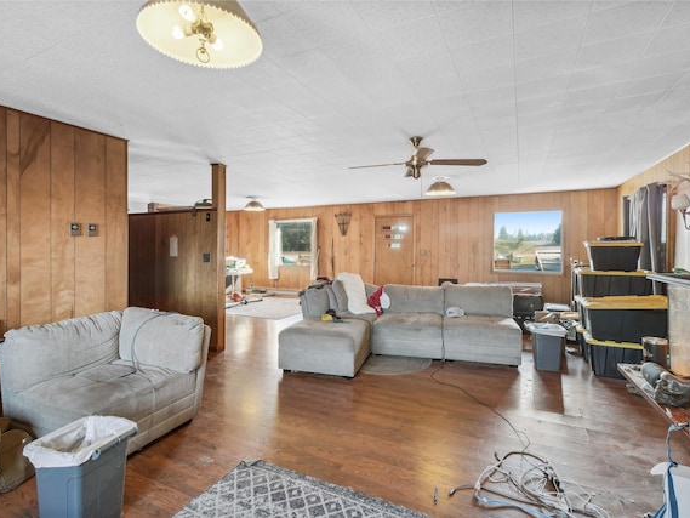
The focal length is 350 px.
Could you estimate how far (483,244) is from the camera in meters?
7.70

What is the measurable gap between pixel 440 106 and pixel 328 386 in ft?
8.96

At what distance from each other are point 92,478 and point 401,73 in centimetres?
281

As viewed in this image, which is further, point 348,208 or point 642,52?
point 348,208

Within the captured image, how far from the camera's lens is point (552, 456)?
7.48 feet

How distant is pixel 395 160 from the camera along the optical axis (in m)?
4.65

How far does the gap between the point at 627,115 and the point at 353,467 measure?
3.64 m

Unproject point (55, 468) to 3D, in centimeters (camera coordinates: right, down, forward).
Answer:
(-126, 91, 146)

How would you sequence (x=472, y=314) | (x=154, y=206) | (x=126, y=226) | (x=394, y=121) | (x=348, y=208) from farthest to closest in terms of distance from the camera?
(x=348, y=208)
(x=154, y=206)
(x=472, y=314)
(x=126, y=226)
(x=394, y=121)

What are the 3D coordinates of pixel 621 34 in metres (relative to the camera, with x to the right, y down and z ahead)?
(1.49, -1.21, 1.92)

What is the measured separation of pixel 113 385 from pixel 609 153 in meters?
5.60

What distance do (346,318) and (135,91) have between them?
3.08 metres

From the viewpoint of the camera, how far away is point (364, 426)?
261 centimetres

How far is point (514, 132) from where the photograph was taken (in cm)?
356

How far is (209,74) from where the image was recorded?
7.65ft

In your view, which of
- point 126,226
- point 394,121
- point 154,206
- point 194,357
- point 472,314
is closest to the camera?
point 194,357

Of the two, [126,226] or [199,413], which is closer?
[199,413]

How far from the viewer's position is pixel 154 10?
4.35 feet

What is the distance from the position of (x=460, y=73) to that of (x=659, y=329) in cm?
335

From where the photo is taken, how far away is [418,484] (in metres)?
1.98

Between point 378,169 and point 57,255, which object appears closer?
point 57,255

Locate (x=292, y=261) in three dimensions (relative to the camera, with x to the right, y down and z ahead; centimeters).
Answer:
(-151, 7, 990)

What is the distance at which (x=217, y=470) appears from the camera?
207 cm
